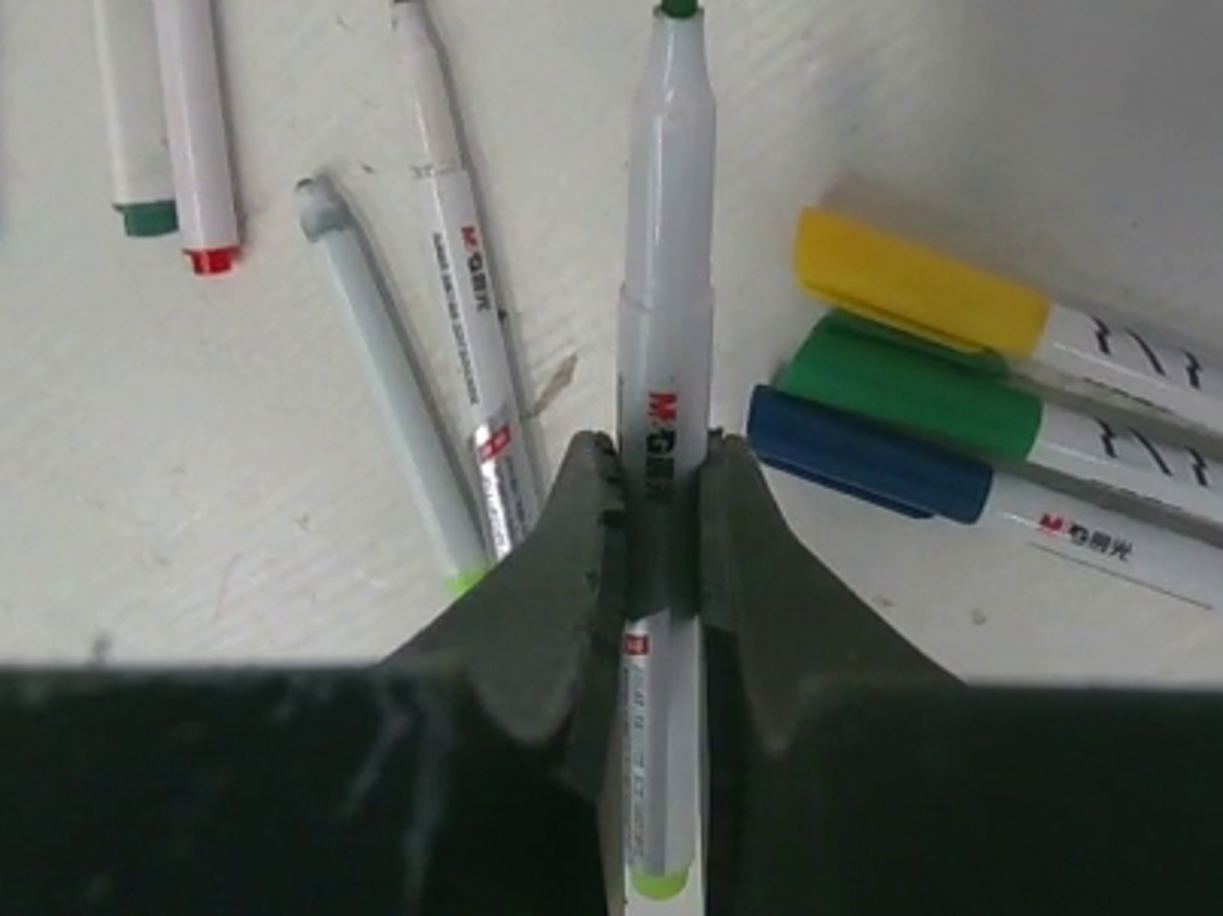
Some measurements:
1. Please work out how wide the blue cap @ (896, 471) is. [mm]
13mm.
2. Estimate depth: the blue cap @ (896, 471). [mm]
194mm.
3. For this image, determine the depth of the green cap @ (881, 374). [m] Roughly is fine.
0.19m.
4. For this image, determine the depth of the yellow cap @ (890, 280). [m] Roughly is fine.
0.19m.
